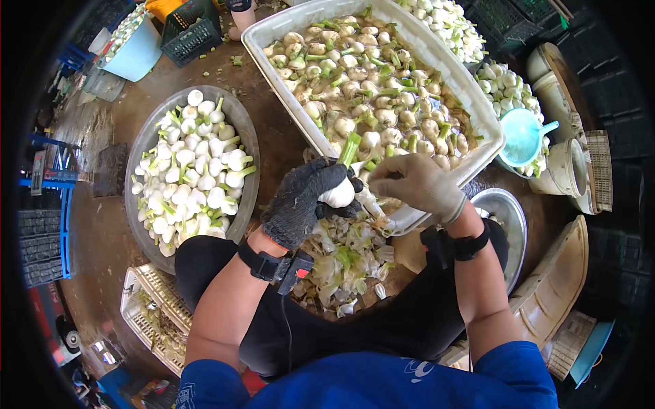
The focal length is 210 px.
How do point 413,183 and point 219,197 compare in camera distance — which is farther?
point 219,197

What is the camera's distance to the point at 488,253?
0.23m

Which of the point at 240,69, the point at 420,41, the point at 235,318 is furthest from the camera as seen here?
the point at 240,69

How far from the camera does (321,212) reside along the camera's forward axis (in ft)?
0.97

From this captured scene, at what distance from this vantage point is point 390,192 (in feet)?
0.94

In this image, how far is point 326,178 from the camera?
0.23 m

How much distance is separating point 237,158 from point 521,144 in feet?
3.41

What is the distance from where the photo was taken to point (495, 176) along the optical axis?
826 millimetres

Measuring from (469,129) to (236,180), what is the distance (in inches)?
28.49

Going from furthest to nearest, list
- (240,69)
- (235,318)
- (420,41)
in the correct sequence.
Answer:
(240,69) > (420,41) > (235,318)

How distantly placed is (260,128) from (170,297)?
0.75 metres

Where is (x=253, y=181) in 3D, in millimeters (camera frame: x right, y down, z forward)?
(-242, -86, 558)

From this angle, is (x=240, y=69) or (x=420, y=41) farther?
(x=240, y=69)

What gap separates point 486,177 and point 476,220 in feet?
2.71

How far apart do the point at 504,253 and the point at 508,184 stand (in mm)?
839

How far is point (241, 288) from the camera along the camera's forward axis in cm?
23.9

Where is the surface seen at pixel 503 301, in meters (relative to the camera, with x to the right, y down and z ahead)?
(0.249, 0.135, 0.220)

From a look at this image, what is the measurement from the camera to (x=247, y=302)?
9.84 inches

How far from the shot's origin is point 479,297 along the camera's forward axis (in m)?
0.23

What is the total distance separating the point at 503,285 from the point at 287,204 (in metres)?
0.33

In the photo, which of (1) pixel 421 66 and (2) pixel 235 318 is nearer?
(2) pixel 235 318

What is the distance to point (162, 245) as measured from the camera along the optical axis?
0.55 metres

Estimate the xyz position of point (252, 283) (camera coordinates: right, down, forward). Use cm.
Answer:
(-11.2, 9.4, 24.6)
